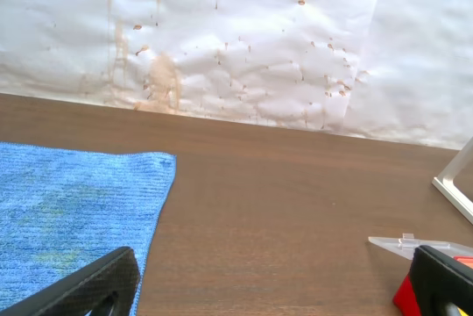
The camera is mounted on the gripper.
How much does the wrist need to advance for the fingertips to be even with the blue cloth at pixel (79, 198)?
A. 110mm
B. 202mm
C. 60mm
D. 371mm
B.
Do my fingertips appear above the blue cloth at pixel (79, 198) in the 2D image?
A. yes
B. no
B.
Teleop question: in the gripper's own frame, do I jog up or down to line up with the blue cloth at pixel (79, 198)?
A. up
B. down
B.
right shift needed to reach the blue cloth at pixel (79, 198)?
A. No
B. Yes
A.
